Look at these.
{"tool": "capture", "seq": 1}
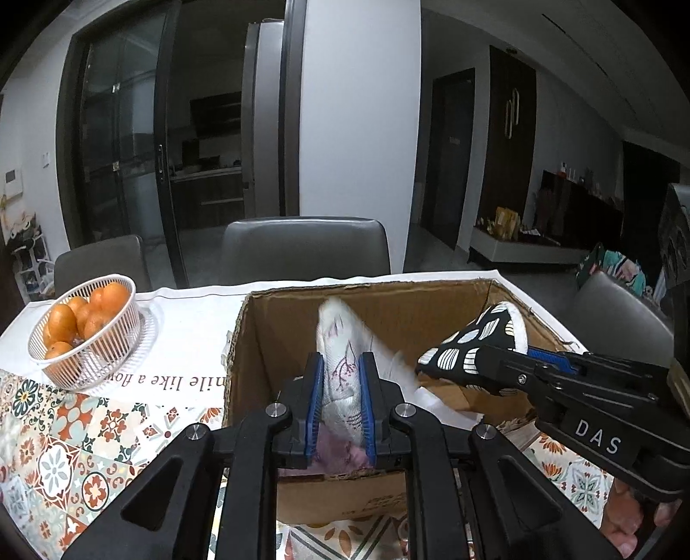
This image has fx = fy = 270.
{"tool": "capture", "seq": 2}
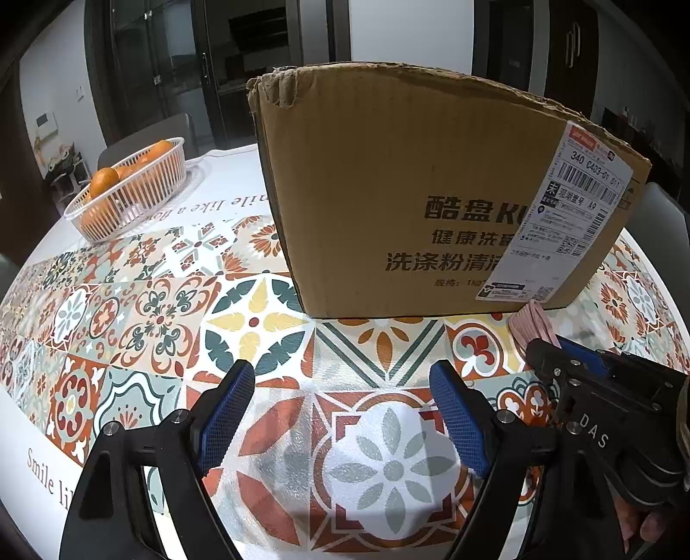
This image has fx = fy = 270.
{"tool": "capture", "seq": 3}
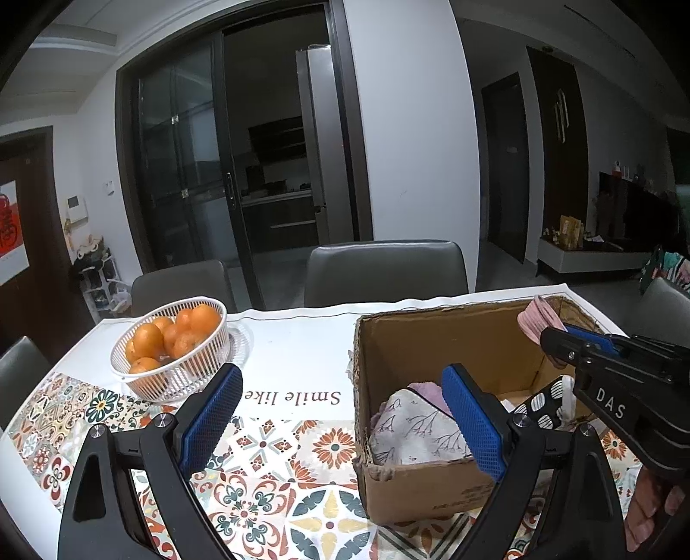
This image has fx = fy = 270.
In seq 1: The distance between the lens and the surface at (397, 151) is one thousand one hundred seventy-three millimetres.
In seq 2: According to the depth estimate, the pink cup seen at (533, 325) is one hundred forty-nine millimetres from the camera.
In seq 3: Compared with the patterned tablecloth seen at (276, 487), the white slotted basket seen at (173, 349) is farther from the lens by one hundred seventy-two millimetres.
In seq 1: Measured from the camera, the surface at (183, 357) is three hundred twenty-eight millimetres away.
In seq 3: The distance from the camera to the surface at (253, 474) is two hundred thirty-nine millimetres.
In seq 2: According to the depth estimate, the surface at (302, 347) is one hundred sixty-nine millimetres from the camera.
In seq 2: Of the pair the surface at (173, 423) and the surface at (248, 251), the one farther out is the surface at (248, 251).
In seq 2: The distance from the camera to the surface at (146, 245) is two hundred sixty-one millimetres.
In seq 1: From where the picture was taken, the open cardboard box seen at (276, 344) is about two hundred twenty-six millimetres away.
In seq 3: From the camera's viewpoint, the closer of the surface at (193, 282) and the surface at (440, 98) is the surface at (193, 282).
